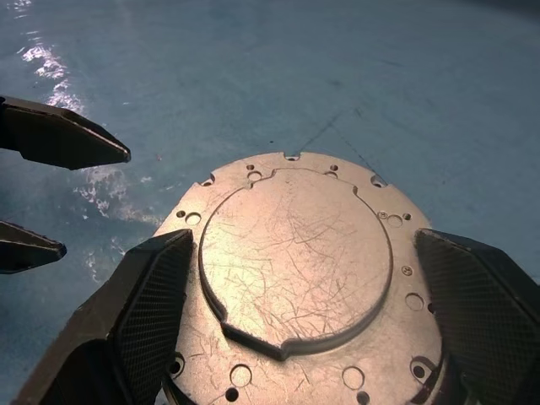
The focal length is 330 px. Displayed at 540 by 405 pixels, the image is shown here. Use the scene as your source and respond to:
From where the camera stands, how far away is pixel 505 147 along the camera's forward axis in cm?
20.7

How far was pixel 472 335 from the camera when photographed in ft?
0.240

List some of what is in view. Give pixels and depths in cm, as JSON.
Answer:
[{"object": "lid", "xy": [296, 252], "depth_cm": 9.5}]

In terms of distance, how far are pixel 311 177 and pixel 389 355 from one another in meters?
0.059

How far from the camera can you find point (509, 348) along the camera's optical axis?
0.064 m

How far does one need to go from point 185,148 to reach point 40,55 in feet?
0.681

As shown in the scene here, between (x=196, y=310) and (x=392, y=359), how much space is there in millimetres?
52

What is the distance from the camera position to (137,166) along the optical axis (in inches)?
7.55

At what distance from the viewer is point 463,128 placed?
219 mm

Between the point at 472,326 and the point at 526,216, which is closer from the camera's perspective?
the point at 472,326

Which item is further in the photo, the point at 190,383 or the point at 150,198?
the point at 150,198

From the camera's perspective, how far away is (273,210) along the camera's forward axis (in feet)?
0.346

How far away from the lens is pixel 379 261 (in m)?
0.093

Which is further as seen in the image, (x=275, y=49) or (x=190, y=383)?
(x=275, y=49)

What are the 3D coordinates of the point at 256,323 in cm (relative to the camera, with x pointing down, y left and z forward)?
(3.0, 0.2, 8.2)

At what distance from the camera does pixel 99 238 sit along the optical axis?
158 mm

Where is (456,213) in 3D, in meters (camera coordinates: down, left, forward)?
(0.005, -0.099, 0.170)
